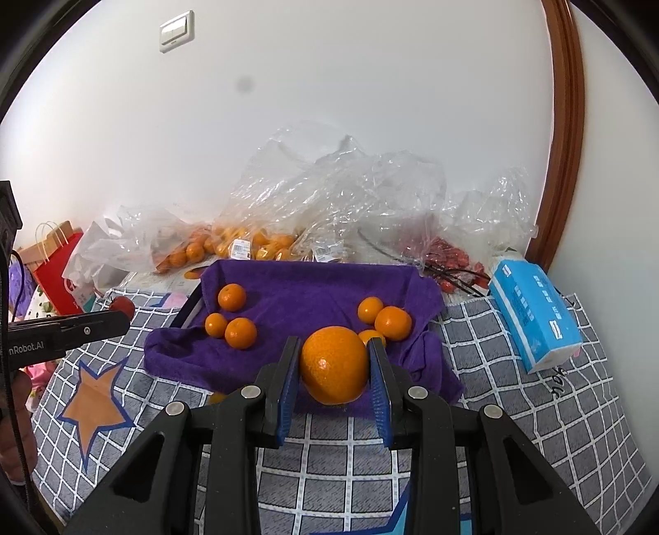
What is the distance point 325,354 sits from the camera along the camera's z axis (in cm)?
10.1

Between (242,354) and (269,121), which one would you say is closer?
(242,354)

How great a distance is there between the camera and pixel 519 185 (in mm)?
328

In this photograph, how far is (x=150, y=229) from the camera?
0.350 meters

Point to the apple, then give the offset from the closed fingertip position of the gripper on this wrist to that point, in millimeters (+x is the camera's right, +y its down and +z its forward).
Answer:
(123, 305), offset (-160, -17, 13)

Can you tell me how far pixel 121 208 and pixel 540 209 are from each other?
85.5 cm

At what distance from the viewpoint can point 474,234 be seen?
39.5 cm

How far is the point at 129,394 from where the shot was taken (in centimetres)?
22.1

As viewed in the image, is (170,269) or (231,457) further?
(170,269)

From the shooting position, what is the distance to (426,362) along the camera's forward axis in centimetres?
24.0

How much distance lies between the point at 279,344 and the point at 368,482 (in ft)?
0.626

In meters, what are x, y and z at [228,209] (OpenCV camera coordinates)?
(-0.193, -0.129, 0.423)

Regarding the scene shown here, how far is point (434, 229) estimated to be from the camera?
0.418m

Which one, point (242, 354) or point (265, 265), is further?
point (265, 265)

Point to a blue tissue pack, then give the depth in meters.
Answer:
(535,312), 0.230 meters

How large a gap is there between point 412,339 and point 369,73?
42.3 cm

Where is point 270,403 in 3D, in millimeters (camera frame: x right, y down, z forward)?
(-20, 39, 72)

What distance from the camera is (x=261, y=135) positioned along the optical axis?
40.4 cm

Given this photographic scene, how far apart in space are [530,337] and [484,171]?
1.100ft
